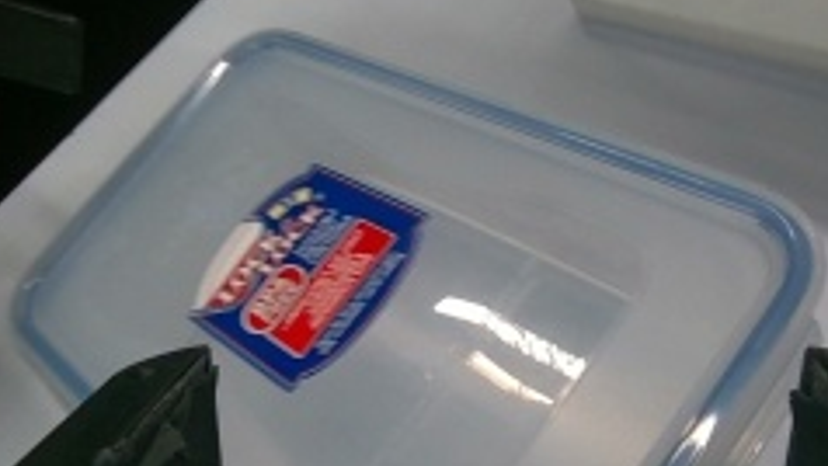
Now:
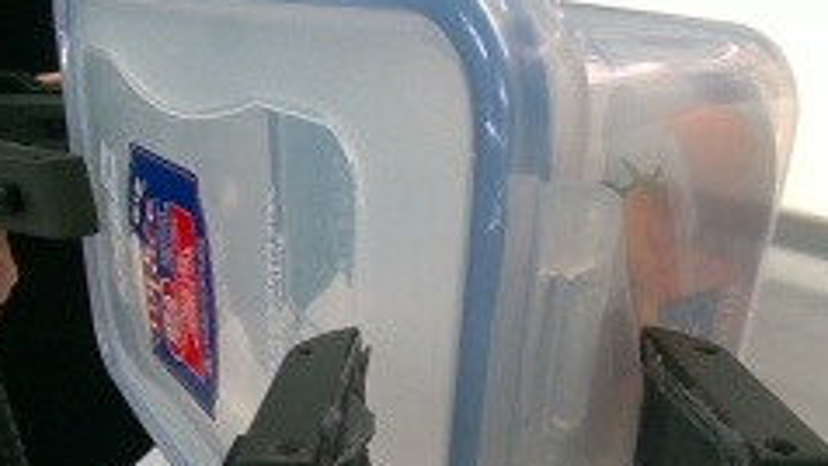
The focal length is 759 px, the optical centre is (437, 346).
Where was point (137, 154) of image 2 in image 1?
moved
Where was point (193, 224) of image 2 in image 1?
moved
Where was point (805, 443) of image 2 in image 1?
on the gripper
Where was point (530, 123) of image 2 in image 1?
moved
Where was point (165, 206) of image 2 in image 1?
moved
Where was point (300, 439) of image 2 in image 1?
on the gripper
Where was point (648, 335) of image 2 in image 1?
on the gripper
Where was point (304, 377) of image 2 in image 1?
on the gripper
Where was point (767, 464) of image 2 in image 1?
on the gripper
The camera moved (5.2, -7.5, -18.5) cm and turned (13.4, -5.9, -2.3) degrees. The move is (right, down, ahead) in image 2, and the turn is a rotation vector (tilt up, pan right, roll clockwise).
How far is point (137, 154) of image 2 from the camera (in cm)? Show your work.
In image 1: it moved, so can't triangulate
Estimated depth: about 20.5 cm
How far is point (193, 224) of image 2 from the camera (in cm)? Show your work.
In image 1: it moved, so can't triangulate
Estimated depth: about 18.6 cm
